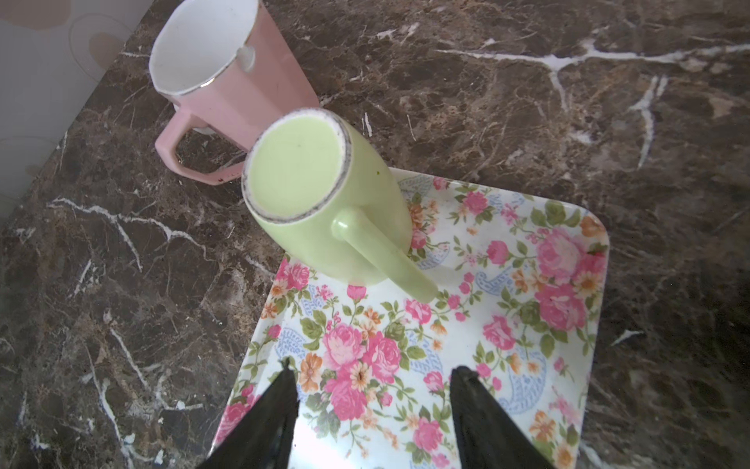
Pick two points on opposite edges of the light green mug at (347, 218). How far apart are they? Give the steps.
Real size ≈ 12.2 cm
Edges: (264, 131), (426, 302)
Apparent size = √((426 - 264)² + (302 - 131)²) = 236 px
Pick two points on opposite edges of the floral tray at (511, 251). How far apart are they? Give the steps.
Real size ≈ 21.8 cm
Edges: (265, 305), (592, 358)
Apparent size = √((592 - 265)² + (358 - 305)²) = 331 px
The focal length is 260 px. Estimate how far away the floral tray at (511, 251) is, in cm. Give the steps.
Distance from the camera = focal length · real size / apparent size = 260 · 21.8 / 331 = 17.1 cm
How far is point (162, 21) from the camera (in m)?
0.409
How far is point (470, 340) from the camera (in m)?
0.174
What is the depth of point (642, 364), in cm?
15.1
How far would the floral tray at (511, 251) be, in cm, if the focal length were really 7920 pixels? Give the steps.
Distance from the camera = focal length · real size / apparent size = 7920 · 21.8 / 331 = 521.6 cm
